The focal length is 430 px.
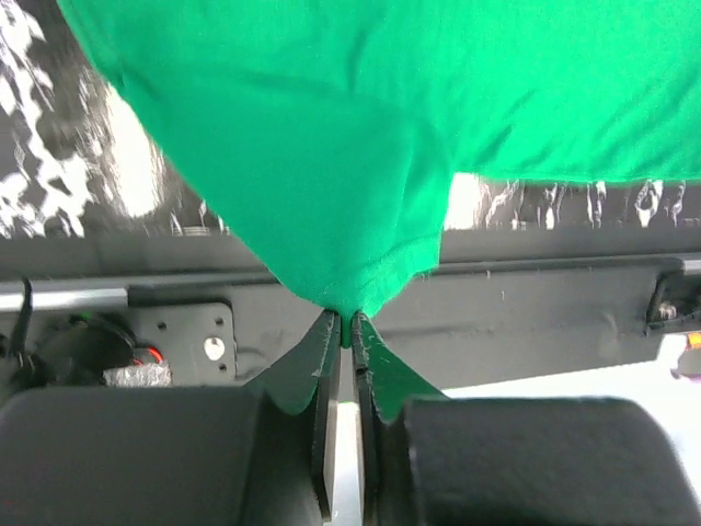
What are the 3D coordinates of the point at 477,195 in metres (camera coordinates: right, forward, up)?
(0.100, 0.342, 0.057)

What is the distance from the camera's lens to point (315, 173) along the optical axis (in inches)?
10.60

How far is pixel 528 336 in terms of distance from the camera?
40.7cm

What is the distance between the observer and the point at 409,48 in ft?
0.911

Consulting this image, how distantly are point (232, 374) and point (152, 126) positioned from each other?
0.191m

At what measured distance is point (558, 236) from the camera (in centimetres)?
37.8

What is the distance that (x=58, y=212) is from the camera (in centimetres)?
27.2

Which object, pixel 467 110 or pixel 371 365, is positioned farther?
pixel 467 110

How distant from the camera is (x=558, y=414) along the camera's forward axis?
0.107 feet

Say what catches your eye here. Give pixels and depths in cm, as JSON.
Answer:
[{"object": "fabric", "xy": [363, 164], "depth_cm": 27.6}]

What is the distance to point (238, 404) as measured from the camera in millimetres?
39

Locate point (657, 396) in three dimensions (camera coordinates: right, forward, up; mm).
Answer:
(358, 495, -151)

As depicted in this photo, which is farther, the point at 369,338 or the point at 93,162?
the point at 93,162

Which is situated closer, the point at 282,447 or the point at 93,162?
the point at 282,447

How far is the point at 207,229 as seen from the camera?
30.0 centimetres

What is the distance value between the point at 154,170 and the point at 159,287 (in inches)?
3.35

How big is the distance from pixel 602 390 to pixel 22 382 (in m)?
0.514

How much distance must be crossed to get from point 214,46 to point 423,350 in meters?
0.282
